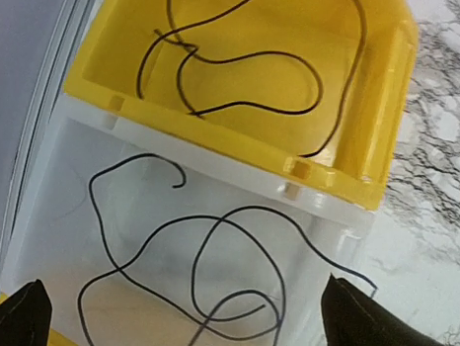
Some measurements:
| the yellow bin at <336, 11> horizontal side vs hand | right |
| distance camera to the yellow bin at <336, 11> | 0.18 m |
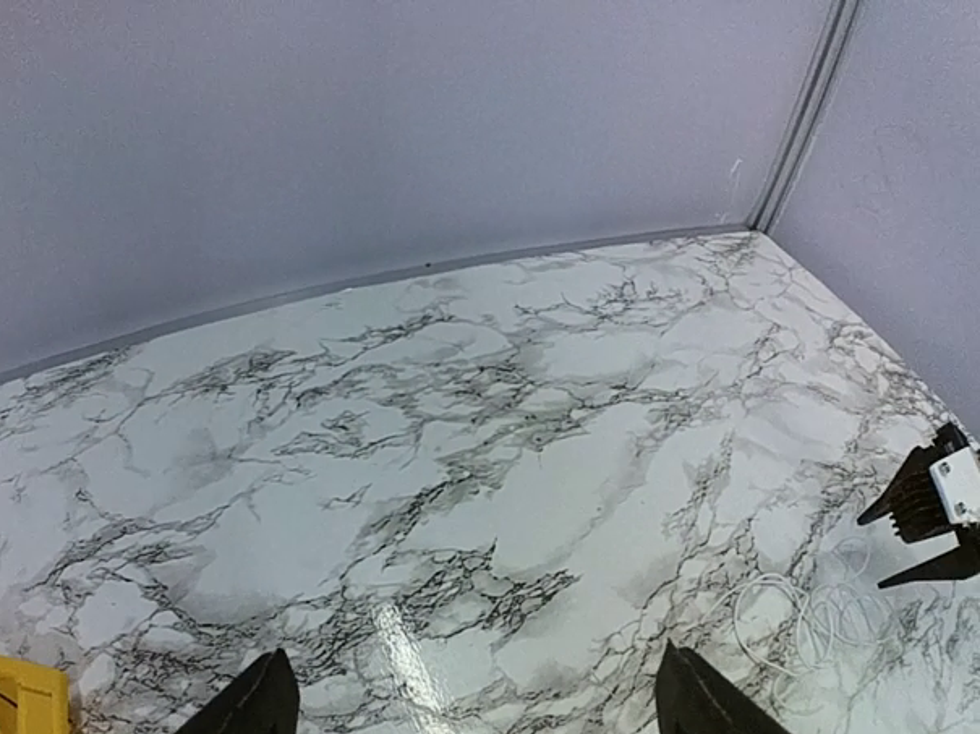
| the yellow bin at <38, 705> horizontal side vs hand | left |
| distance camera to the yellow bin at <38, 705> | 0.19 m |
